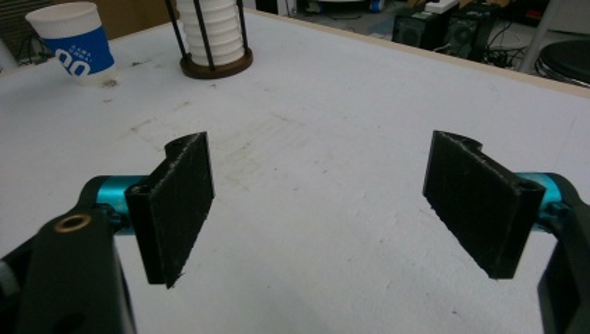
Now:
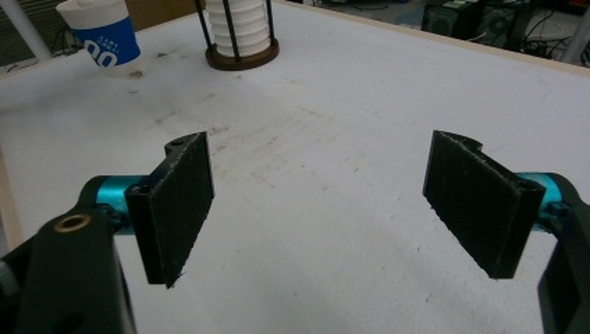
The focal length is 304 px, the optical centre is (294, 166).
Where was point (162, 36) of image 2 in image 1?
[136, 45]
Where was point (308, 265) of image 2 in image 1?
[280, 260]
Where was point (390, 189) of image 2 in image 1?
[356, 188]
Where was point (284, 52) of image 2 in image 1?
[258, 61]
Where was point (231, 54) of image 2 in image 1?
[206, 64]
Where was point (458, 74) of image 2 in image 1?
[420, 81]
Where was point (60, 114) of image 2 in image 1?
[30, 124]
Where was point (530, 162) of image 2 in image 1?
hidden
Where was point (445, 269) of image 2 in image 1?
[405, 258]
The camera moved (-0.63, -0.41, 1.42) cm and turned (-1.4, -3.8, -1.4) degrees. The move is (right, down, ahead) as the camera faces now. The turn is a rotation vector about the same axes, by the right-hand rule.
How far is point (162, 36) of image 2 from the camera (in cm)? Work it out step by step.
Same point in image 1: (136, 45)
Lens distortion: small
With the camera's turn undone = (136, 45) rotated by (1.4, 3.8, 1.4) degrees = (162, 37)
Disparity in y = 37 - 36 = 1 px, too small to triangulate
Depth ≈ 53.5 cm
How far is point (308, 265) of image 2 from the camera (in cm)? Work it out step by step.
Same point in image 1: (280, 260)
Lens distortion: small
With the camera's turn undone = (280, 260) rotated by (1.4, 3.8, 1.4) degrees = (298, 252)
Disparity in y = 252 - 265 = -13 px
Pixels from centre = 252 - 166 = 86 px
Depth = (focal length · move down - pixels from centre · move ahead) / disparity = (304 · (-0.41) - 86 · 1.42) / (-13) = (-124.64 - 122.12) / (-13) = -246.76 / (-13) = 19.0 cm
